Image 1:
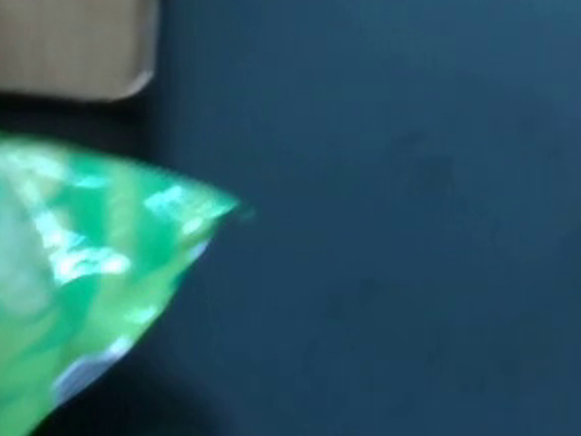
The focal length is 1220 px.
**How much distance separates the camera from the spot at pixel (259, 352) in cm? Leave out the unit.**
42.3

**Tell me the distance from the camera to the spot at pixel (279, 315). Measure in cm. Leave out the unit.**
43.7

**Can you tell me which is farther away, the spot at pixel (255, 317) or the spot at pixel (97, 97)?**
spot at pixel (97, 97)

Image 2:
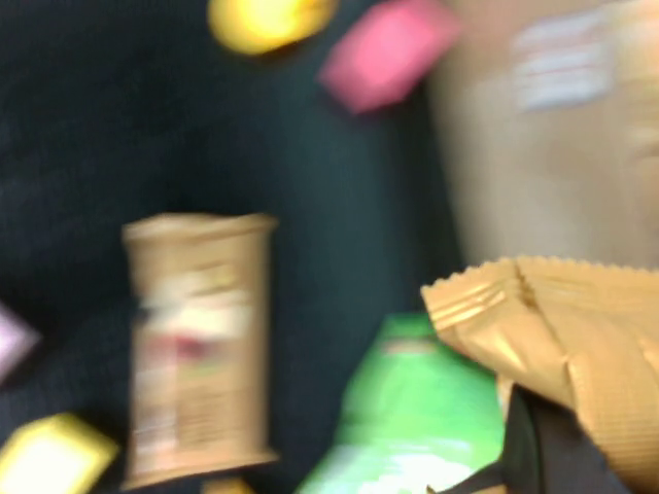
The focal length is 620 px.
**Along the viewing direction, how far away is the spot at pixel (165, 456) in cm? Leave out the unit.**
34.8

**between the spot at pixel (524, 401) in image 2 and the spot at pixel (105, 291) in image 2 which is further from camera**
spot at pixel (105, 291) in image 2

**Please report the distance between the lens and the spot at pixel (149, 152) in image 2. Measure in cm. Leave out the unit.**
37.8

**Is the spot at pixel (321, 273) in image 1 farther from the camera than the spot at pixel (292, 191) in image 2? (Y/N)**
Y.

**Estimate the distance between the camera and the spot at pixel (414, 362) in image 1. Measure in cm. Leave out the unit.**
42.9

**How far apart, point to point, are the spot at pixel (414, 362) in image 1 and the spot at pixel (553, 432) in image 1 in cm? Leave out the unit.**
5.2

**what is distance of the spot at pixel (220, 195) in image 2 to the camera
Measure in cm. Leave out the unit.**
38.2

